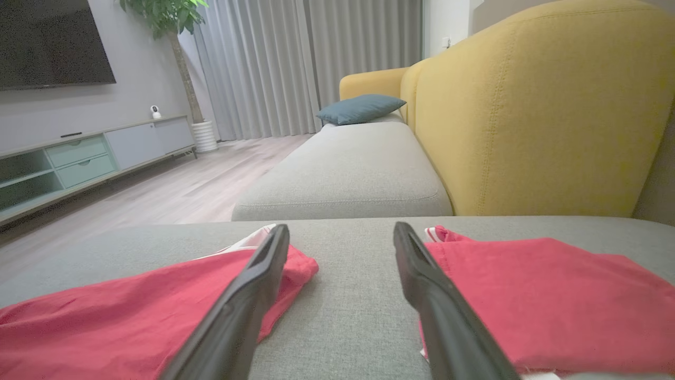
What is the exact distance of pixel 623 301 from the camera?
0.180 meters

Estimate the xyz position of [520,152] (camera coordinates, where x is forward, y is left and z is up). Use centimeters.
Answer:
(44.9, -32.0, 10.3)

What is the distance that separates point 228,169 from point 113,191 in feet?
3.153

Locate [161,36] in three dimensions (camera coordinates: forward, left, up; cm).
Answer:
(281.4, 197.6, 194.7)

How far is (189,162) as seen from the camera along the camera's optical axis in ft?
9.595

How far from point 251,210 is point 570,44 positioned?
685 millimetres

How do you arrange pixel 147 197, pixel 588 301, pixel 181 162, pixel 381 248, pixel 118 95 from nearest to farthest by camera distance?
1. pixel 588 301
2. pixel 381 248
3. pixel 147 197
4. pixel 118 95
5. pixel 181 162

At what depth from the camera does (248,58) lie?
349.0 centimetres

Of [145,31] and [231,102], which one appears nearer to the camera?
[145,31]

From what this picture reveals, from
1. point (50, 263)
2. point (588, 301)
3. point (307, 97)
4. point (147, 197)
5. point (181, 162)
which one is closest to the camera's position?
point (588, 301)

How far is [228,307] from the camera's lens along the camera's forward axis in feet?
0.229

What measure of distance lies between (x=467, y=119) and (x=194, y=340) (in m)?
0.589

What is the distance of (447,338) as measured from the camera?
6.3 cm

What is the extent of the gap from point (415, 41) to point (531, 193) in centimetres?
339.8

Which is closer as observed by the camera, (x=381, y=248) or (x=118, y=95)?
(x=381, y=248)

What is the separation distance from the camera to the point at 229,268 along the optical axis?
0.312 metres

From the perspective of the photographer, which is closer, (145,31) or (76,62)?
(76,62)

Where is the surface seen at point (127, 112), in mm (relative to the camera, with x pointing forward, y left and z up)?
(2481, 2061, 967)

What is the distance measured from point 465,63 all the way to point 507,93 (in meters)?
0.178

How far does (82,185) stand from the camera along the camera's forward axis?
181.0cm

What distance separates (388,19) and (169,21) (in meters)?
2.469

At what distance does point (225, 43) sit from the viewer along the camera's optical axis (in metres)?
3.443

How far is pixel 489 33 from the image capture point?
1.604 feet
